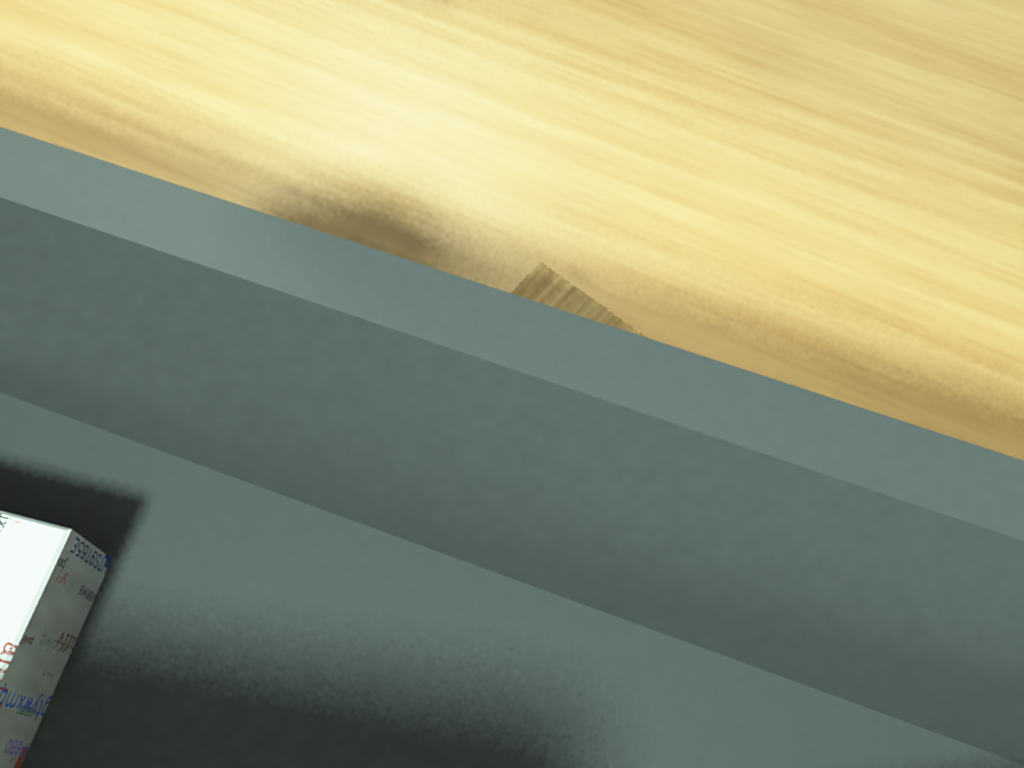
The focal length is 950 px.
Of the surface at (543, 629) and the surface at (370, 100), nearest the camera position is the surface at (543, 629).
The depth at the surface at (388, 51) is 31.3cm.
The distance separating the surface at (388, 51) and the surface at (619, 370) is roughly 21.8cm.
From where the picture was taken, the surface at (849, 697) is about 22.3cm away.
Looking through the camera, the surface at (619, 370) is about 13.2cm away.
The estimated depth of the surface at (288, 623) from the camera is 23.1cm.
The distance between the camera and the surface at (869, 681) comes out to 20.6cm.
